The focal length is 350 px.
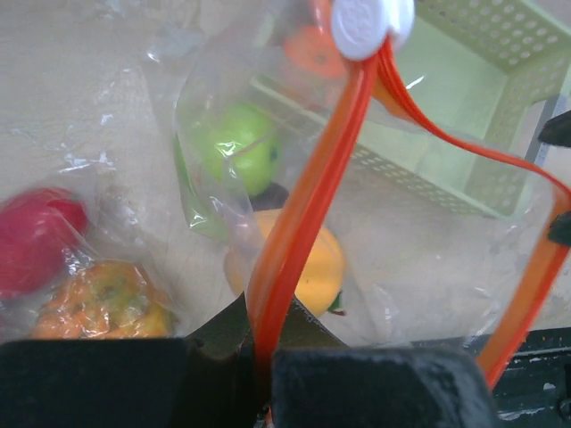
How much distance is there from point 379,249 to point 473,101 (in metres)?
0.215

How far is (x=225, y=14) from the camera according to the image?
0.353 meters

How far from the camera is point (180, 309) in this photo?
1.130 ft

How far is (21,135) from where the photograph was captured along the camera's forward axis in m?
0.313

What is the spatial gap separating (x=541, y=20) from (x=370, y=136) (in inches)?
8.45

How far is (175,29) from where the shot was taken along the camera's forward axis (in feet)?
1.124

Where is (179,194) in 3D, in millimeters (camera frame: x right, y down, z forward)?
(-109, -22, 344)

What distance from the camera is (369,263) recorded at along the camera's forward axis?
1.273 feet

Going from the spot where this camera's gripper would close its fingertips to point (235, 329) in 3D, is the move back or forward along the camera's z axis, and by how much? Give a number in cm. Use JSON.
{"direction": "back", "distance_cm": 6.5}

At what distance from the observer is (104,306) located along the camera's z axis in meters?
0.245

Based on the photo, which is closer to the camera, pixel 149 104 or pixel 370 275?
pixel 149 104

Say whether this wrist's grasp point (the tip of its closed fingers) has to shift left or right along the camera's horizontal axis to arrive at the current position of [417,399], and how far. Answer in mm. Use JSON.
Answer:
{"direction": "right", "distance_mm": 19}

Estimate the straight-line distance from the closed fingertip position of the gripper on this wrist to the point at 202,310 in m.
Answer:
0.226

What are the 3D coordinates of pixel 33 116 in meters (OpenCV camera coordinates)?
(-0.236, -0.093, 0.315)

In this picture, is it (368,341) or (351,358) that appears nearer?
(351,358)

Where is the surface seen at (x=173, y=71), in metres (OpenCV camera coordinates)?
(-0.116, -0.144, 0.342)

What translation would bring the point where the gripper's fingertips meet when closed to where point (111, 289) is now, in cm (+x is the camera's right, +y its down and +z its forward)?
(-12.2, 2.8, 10.2)

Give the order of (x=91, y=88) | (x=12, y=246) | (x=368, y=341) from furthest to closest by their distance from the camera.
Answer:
(x=368, y=341) → (x=91, y=88) → (x=12, y=246)

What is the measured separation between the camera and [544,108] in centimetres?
35.7

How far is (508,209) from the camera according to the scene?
345 mm

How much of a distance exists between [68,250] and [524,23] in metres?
0.492

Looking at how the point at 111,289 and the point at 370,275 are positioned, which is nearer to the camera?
the point at 111,289

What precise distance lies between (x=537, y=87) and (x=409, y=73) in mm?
138

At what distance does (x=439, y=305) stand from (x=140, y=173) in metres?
0.361

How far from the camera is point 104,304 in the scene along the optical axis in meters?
0.245

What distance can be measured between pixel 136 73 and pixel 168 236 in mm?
162

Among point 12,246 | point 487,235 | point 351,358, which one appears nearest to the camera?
point 351,358
